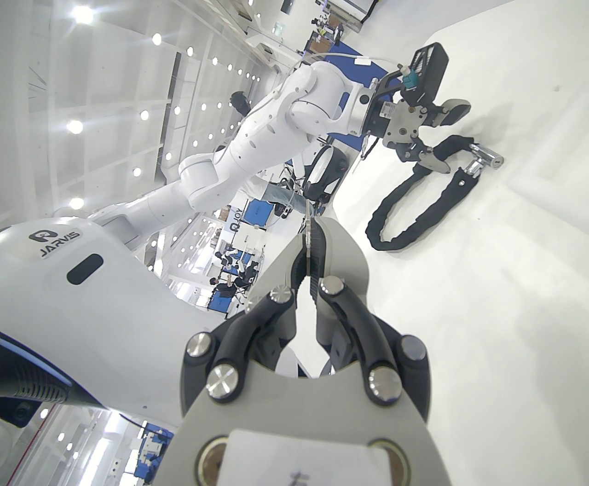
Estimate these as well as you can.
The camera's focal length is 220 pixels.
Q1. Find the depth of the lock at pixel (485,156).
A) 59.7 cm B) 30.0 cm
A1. B)

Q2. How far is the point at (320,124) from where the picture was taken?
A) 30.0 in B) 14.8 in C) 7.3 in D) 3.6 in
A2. B)

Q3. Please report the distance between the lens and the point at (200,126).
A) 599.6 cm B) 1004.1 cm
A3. A)

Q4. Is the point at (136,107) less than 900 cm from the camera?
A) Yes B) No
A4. A)

